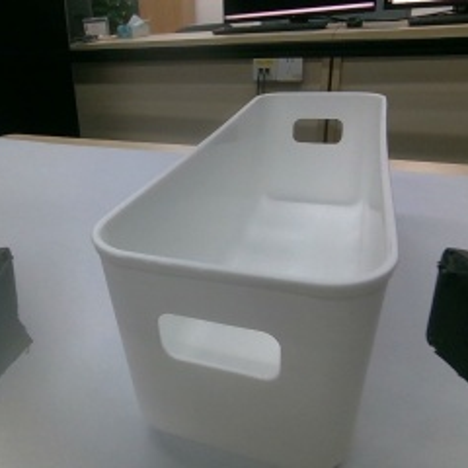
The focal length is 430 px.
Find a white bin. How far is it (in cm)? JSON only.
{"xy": [248, 248], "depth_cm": 31.8}
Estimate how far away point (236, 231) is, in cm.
32.3
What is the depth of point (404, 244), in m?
0.310
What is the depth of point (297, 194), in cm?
38.1
